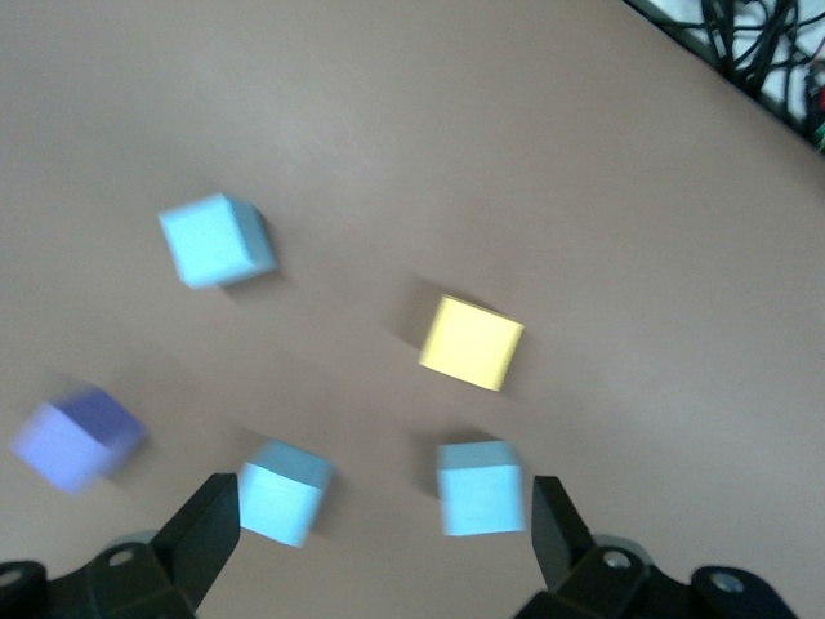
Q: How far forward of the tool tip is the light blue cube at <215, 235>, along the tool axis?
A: 25.8 cm
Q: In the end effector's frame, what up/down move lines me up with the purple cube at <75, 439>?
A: down 7.2 cm
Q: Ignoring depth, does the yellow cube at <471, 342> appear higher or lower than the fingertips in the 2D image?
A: higher
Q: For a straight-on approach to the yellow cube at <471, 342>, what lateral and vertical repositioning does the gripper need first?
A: right 5.4 cm / up 1.8 cm
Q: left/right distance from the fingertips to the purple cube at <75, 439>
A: left 29.3 cm
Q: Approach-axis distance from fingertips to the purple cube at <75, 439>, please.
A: 26.9 cm
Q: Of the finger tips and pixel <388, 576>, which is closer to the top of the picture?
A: the finger tips
